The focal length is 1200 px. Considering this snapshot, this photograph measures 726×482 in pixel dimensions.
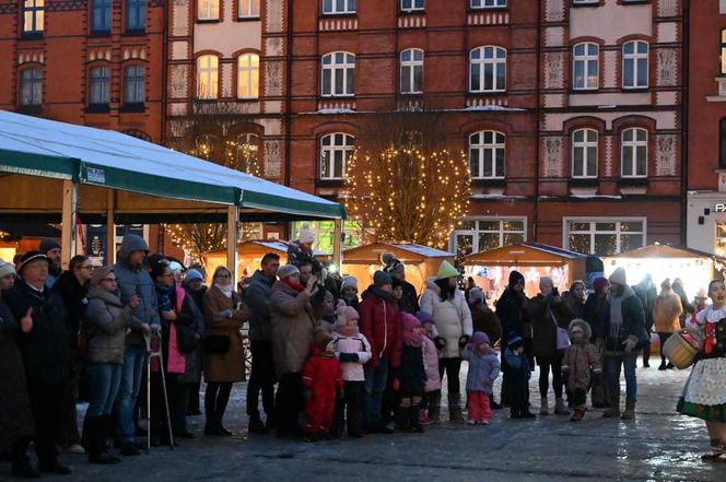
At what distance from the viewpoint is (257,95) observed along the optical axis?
1635 inches

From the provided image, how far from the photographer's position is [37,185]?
54.9 feet

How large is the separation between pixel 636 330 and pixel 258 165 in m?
27.2

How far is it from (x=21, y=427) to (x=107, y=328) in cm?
122

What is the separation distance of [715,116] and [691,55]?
2.09 m

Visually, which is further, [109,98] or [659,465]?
[109,98]

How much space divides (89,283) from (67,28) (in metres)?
35.3

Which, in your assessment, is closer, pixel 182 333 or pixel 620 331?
pixel 182 333

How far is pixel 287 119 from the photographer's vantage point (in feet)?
135

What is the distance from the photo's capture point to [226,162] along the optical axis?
3812cm

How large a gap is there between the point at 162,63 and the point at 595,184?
15762 millimetres

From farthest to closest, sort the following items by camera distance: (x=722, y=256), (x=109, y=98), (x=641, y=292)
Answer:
(x=109, y=98) > (x=722, y=256) > (x=641, y=292)

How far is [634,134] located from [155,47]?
17.0 metres

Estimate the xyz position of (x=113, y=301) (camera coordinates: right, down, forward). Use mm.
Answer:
(-2027, 488, 9695)

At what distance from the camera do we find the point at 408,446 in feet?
36.9

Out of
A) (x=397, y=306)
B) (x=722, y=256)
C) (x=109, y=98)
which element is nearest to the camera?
(x=397, y=306)

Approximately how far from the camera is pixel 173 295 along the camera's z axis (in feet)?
36.2

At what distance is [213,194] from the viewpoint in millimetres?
14188

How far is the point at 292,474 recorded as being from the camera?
9445mm

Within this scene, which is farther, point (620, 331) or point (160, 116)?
point (160, 116)

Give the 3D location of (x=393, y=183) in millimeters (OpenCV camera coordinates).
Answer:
(922, -1777, 36656)

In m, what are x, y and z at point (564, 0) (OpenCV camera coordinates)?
(6.59, -7.86, 39.03)

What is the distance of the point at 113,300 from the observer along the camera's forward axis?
9703mm
